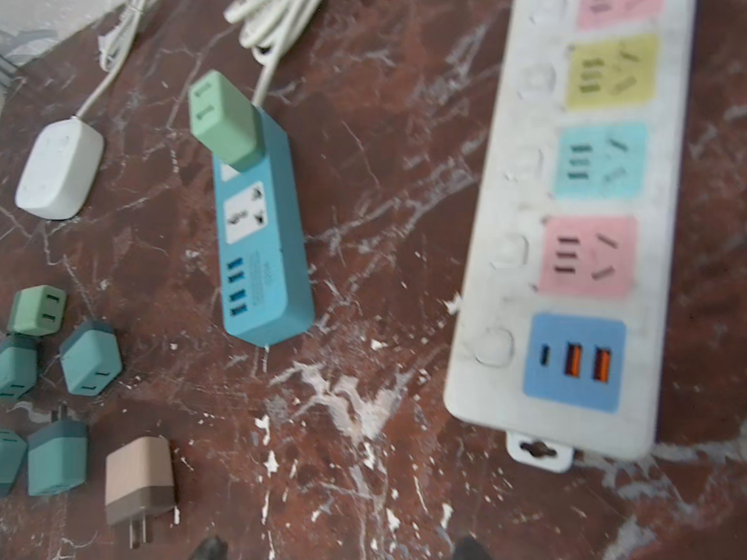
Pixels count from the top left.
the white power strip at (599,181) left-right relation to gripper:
right
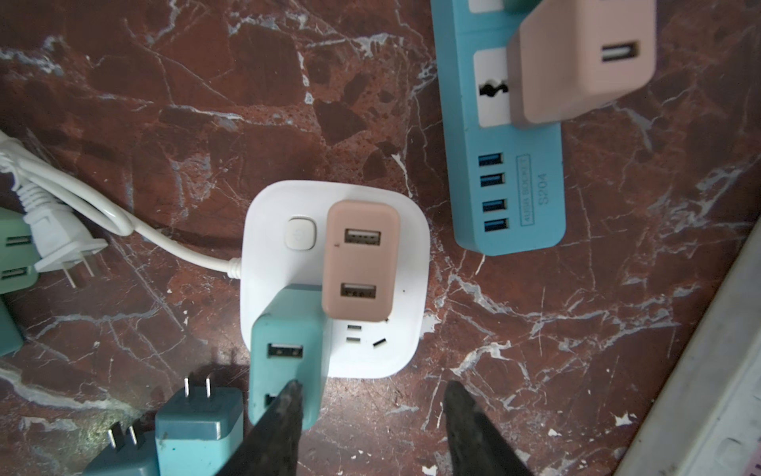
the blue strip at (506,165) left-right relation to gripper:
right
